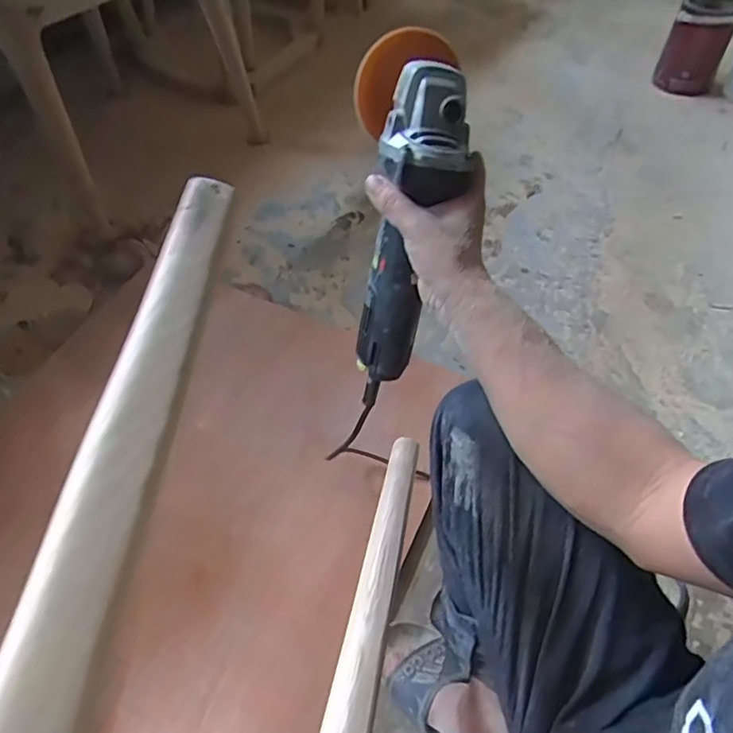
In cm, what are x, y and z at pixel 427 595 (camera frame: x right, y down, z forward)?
(8.7, 32.5, 82.4)

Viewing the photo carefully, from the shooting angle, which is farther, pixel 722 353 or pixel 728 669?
pixel 722 353

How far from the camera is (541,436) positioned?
43.3 centimetres

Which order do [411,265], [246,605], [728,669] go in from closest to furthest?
[728,669] < [411,265] < [246,605]

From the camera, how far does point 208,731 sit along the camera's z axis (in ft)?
2.32

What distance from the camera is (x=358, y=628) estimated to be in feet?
1.83

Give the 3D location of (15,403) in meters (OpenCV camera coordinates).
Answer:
(-0.624, 0.066, 1.029)

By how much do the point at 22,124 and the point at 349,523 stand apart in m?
1.25

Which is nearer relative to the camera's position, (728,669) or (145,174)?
(728,669)

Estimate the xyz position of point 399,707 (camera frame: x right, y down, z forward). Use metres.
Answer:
(0.041, 0.429, 0.728)

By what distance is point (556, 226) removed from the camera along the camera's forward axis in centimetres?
129.5

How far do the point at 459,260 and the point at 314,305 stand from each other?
745 mm

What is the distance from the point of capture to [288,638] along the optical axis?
2.641ft

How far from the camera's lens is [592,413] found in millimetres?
427

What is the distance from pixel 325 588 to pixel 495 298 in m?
0.58

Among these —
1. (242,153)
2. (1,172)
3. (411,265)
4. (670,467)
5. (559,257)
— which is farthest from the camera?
(242,153)

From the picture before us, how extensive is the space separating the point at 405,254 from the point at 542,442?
0.18 metres

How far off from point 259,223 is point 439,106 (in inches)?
35.15

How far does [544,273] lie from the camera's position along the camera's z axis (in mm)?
1218

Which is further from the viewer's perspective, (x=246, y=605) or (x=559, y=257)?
(x=559, y=257)

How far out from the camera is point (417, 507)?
0.84 metres

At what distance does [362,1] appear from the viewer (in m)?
2.10

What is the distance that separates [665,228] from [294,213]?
83.5cm
